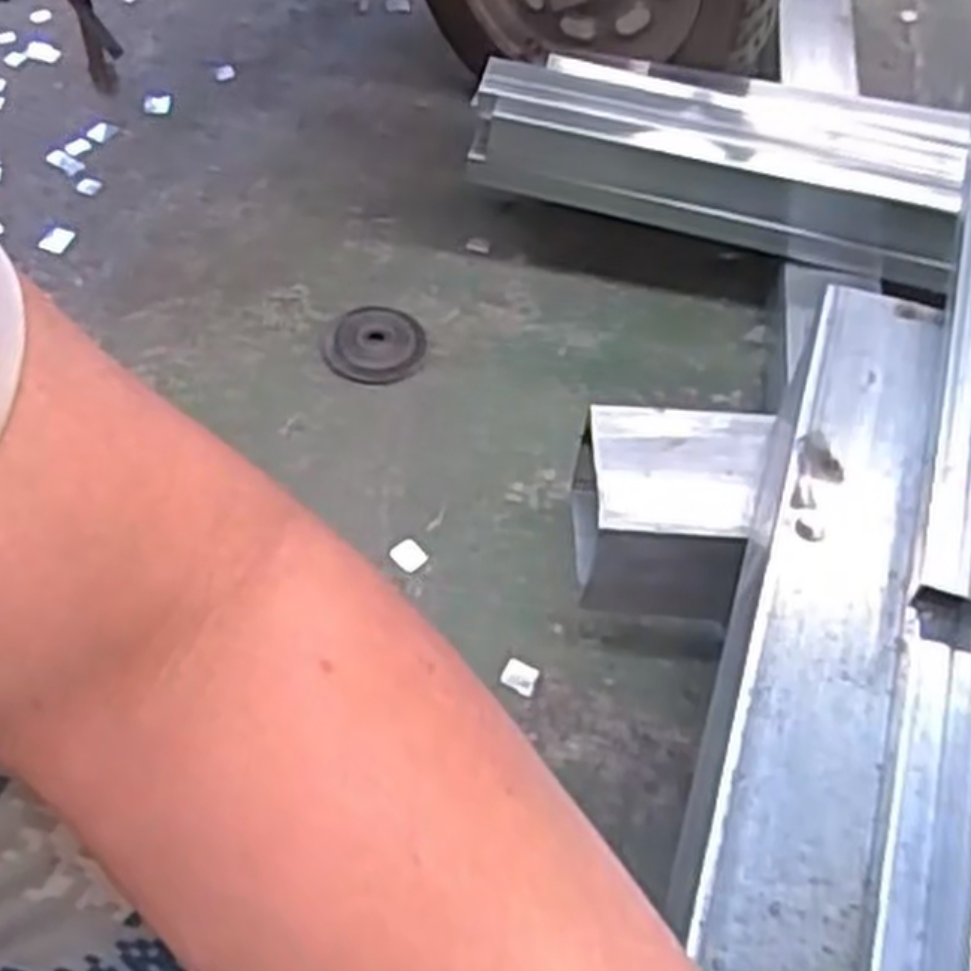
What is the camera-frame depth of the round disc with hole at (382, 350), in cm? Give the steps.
Opposite edges: (322, 348), (428, 348)
Real span across the view ~ 9.6 cm
Apparent span = 428 - 322 = 106 px
Focal length ~ 1150 px
Depth = focal length * real span / apparent span = 1150 * 9.6 / 106 = 104.2 cm
